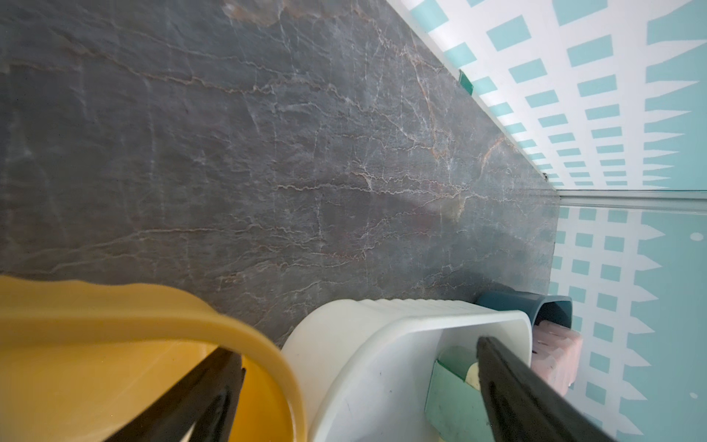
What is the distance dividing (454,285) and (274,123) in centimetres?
23.6

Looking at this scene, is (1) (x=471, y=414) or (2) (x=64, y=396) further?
(1) (x=471, y=414)

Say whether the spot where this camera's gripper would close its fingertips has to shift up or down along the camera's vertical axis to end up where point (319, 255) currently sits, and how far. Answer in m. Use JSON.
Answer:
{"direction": "up", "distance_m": 0.026}

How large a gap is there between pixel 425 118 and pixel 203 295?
0.658ft

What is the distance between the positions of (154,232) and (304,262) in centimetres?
7.3

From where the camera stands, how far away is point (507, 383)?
7.3 centimetres

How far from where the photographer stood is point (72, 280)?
0.289 ft

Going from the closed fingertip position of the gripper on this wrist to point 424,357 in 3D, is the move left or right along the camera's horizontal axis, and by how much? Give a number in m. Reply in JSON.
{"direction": "right", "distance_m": 0.065}

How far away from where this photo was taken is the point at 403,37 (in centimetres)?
19.0

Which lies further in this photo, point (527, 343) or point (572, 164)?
point (572, 164)

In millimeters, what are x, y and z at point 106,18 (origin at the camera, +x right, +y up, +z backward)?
(-90, 66, -89)

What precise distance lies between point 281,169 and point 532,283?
1.686ft

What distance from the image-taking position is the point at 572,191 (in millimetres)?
587

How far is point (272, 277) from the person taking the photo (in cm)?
13.6

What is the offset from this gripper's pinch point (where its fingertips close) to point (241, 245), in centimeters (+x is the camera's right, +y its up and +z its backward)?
(-5.8, 3.6, -2.9)

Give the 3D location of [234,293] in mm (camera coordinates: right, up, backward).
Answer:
(-61, -37, -124)

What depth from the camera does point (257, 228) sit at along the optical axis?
0.424ft

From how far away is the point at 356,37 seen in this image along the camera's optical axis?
16.1 cm

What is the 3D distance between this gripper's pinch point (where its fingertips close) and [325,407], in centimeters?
2.3

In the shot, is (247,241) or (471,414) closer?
(247,241)

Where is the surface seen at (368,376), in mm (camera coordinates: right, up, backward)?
(9, -115, -188)

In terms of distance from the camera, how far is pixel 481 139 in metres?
0.288

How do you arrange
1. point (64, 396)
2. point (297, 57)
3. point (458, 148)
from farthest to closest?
point (458, 148)
point (297, 57)
point (64, 396)

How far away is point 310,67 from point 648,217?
741 mm

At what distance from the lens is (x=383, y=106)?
0.595 ft

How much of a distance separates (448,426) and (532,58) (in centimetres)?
33.8

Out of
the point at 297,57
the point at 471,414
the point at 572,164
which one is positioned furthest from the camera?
the point at 572,164
